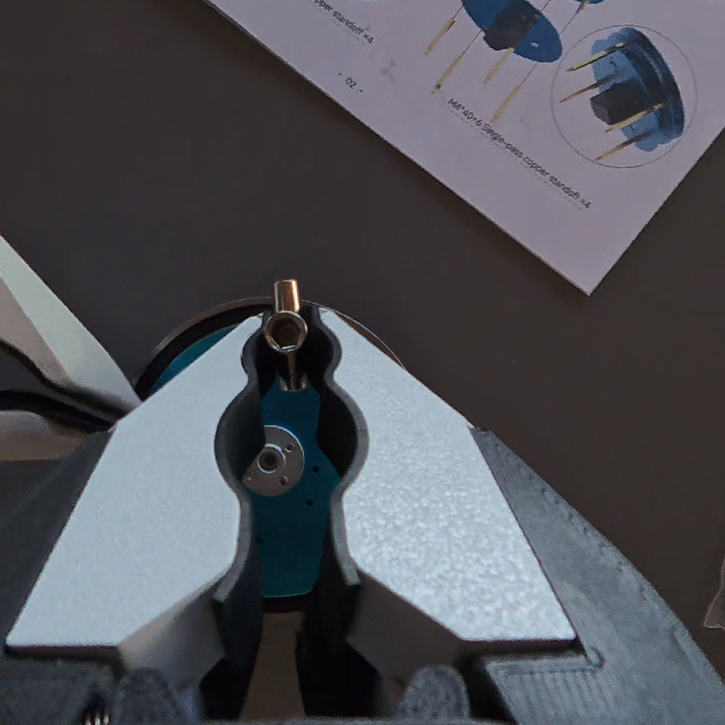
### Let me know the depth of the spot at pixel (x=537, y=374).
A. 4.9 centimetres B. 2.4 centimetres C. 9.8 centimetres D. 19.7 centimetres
D

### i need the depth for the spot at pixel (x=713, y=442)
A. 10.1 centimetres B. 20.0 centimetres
B

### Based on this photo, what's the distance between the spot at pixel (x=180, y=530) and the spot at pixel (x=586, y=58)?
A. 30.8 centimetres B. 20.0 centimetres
B

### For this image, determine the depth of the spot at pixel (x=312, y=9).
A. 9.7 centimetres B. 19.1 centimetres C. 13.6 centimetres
B

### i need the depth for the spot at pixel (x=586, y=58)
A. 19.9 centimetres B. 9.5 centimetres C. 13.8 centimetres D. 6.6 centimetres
A

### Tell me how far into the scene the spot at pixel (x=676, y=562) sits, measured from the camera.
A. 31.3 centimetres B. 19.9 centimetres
B

